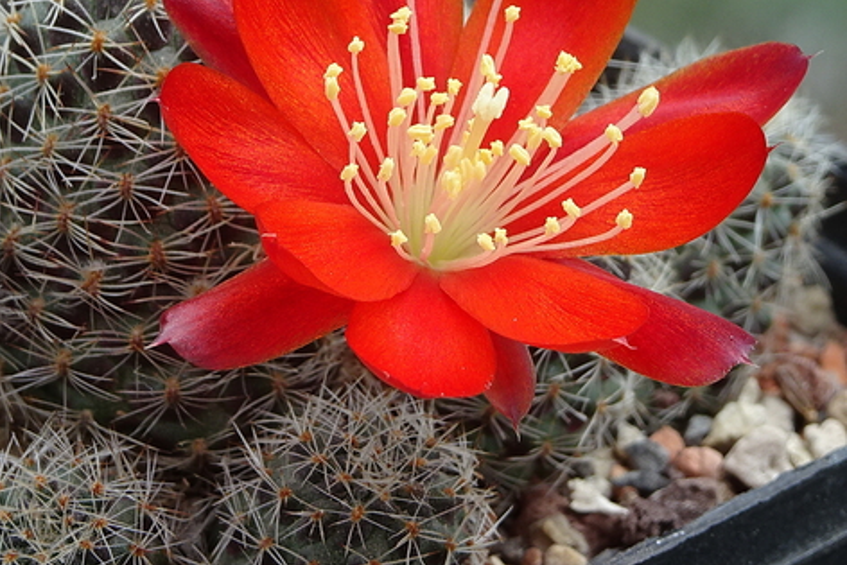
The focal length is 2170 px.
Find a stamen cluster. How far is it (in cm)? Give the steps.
Pixel: (463, 158)
Opposite edges: (323, 86), (632, 223)
Size in pixels = √((632 - 323)² + (223 - 86)²) = 338 px
True size ≈ 2.2 cm
Depth = focal length × true size / size in pixels = 2170 × 2.2 / 338 = 14.1 cm
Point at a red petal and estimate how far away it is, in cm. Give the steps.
Pixel: (668, 185)
Opposite edges: (512, 235), (763, 137)
Size in pixels = √((763 - 512)² + (235 - 137)²) = 269 px
True size ≈ 1.7 cm
Depth = focal length × true size / size in pixels = 2170 × 1.7 / 269 = 13.7 cm
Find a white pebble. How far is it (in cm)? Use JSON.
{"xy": [759, 456], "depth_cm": 16.3}
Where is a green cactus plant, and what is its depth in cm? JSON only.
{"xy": [76, 158], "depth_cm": 14.6}
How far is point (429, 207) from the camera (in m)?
0.141
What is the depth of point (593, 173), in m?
0.140
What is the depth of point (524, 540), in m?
0.157
